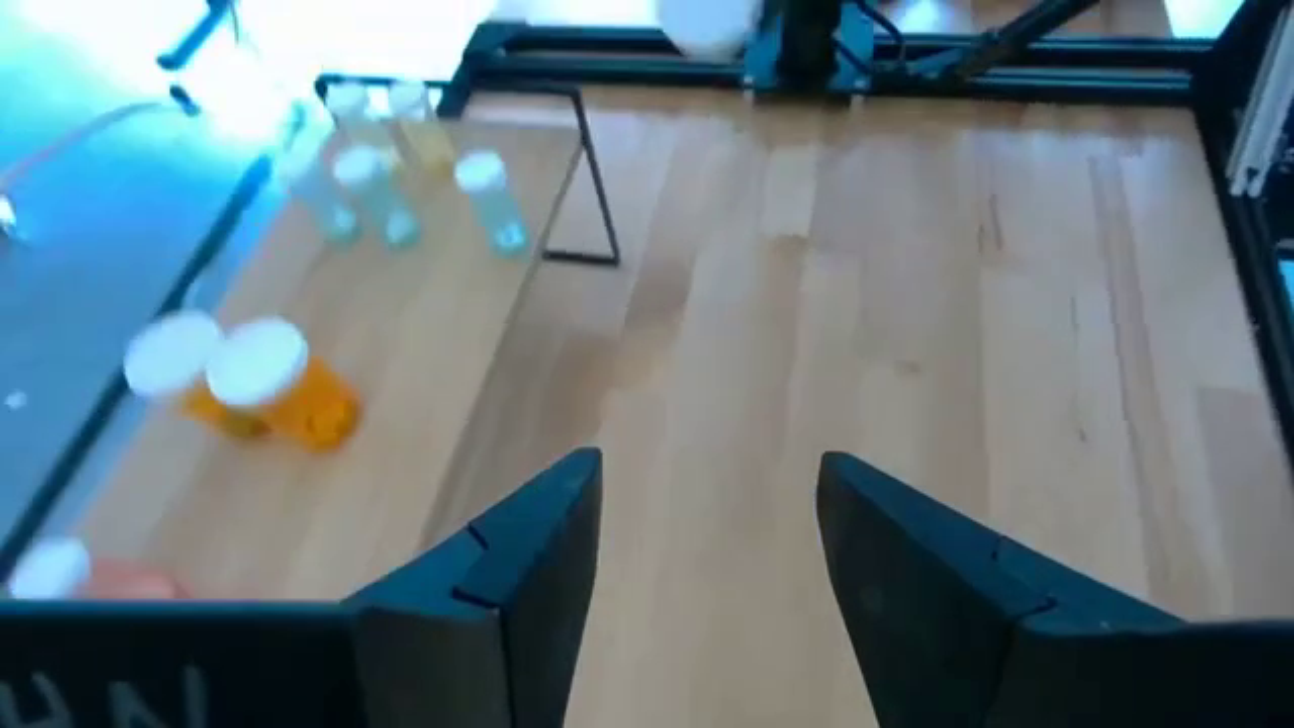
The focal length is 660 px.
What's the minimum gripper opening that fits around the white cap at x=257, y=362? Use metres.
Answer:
0.047 m
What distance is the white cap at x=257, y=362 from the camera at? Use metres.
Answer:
0.308 m
